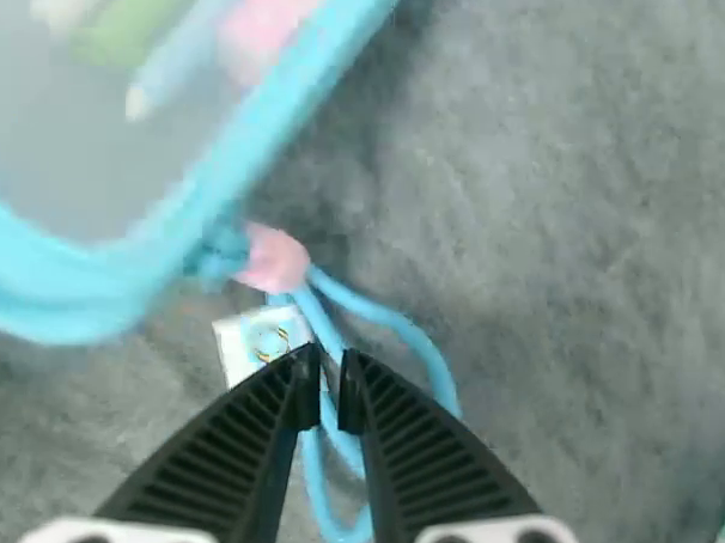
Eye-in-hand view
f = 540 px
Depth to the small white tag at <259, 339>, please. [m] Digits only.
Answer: 0.176
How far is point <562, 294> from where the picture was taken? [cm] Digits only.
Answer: 18.3
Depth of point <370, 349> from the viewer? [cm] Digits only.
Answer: 17.8
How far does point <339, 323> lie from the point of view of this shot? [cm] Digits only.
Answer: 17.8
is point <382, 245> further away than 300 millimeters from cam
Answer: no
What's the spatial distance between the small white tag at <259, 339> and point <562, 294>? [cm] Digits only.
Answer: 10.3
